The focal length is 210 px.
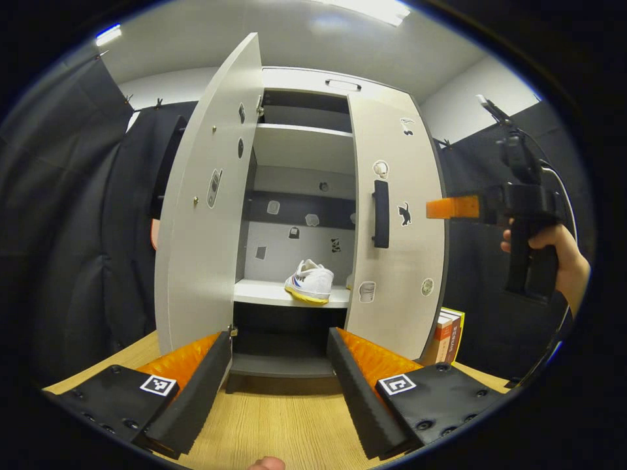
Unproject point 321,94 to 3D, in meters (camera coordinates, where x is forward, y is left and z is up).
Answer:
(0.483, -0.044, 0.462)

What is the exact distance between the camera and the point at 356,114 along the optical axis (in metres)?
0.455

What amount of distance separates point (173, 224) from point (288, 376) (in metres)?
0.520

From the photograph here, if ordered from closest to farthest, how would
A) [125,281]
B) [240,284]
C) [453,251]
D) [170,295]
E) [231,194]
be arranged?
[170,295] < [231,194] < [240,284] < [125,281] < [453,251]

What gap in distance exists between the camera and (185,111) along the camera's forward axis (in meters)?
0.825

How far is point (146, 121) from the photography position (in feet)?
2.446

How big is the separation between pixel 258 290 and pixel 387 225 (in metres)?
0.325

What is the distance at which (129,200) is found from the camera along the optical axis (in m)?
0.671

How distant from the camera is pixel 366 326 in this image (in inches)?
15.63

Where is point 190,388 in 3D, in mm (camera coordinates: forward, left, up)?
(57, 51, -80)

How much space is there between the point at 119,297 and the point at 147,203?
0.518m

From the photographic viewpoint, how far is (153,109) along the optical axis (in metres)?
0.777

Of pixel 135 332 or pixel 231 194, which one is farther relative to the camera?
pixel 135 332

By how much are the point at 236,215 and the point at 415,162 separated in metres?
0.445

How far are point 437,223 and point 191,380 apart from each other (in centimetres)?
53.1

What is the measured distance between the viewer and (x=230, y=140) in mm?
254

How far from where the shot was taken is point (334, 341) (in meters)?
0.128

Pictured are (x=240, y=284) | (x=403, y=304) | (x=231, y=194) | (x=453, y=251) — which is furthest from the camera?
(x=453, y=251)

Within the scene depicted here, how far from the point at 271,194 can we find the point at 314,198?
0.143 meters

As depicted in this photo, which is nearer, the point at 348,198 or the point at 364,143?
the point at 364,143

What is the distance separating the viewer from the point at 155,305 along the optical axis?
122mm

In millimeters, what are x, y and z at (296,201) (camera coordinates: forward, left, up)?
(678, 53, 126)

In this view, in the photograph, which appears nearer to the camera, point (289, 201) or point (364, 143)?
point (364, 143)
